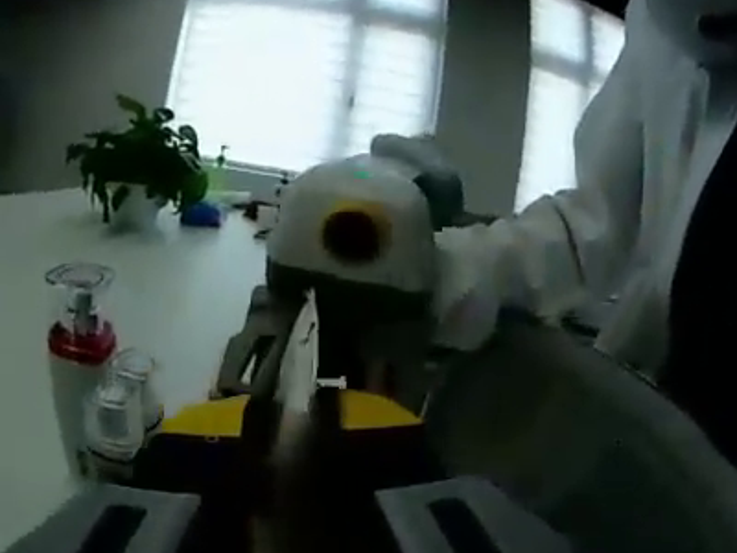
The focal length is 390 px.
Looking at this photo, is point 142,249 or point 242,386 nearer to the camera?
point 242,386

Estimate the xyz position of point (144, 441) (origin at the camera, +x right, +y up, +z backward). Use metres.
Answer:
(-0.120, -0.100, -0.183)

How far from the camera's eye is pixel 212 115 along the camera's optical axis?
223.8 cm

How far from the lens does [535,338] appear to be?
28.7 centimetres

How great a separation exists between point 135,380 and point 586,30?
11.369 ft

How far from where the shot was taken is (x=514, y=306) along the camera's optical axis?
1.047ft

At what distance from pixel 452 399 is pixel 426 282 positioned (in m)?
0.20

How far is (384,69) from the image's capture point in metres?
2.32

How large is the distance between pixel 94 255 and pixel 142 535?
2.556 ft

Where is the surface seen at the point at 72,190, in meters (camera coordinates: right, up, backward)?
(-1.164, 0.308, -1.203)

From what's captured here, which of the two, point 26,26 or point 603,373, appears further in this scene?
point 26,26

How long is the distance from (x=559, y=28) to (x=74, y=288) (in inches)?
128.45

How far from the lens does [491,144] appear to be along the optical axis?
8.072 feet

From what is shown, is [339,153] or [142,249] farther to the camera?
[339,153]

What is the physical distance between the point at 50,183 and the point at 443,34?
9.884ft

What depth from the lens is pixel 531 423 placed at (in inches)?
10.18

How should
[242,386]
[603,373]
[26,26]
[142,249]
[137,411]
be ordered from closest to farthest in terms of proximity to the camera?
[242,386]
[137,411]
[603,373]
[142,249]
[26,26]

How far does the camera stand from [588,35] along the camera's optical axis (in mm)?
2332

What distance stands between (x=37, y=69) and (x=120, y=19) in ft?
2.64

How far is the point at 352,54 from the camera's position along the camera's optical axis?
2265 mm

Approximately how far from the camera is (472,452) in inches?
11.43

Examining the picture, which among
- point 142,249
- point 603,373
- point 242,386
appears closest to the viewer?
point 242,386

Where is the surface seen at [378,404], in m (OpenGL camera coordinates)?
(0.004, -0.033, -0.099)
